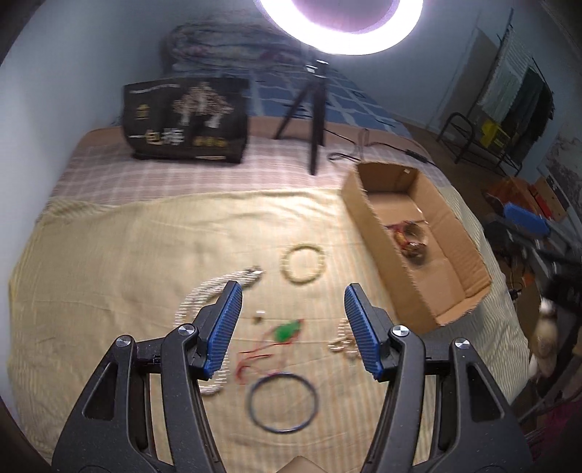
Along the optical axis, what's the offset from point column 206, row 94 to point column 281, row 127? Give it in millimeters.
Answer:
140
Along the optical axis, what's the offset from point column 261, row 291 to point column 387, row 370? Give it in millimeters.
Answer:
-185
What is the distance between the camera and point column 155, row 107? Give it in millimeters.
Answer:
281
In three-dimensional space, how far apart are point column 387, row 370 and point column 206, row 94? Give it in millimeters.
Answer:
381
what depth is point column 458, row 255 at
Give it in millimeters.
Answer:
300
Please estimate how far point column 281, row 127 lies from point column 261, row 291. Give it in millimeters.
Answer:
331
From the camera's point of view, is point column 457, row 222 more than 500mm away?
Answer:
No.
